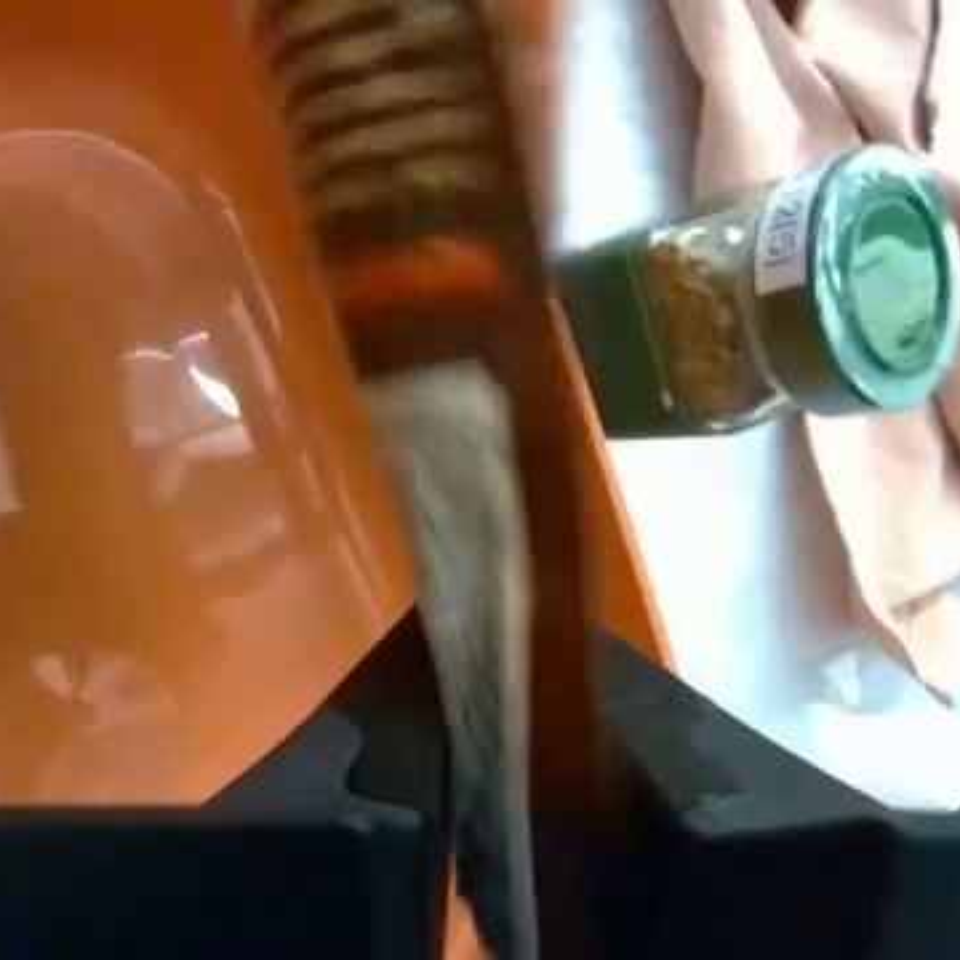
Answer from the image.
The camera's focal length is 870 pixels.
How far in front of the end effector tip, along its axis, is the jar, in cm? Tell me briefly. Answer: 4.6 centimeters more.
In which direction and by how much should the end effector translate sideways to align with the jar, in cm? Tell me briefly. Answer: Best guess: 4.7 centimeters right.
